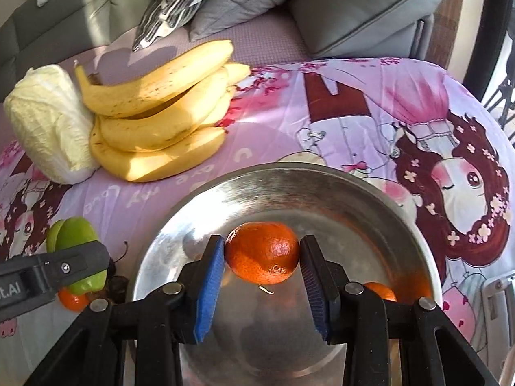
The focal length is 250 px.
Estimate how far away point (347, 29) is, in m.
0.352
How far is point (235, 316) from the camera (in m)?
0.176
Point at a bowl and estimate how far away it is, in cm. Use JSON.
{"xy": [336, 197], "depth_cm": 20.8}
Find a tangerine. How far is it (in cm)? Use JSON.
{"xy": [262, 253], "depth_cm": 10.8}
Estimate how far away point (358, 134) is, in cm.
26.8
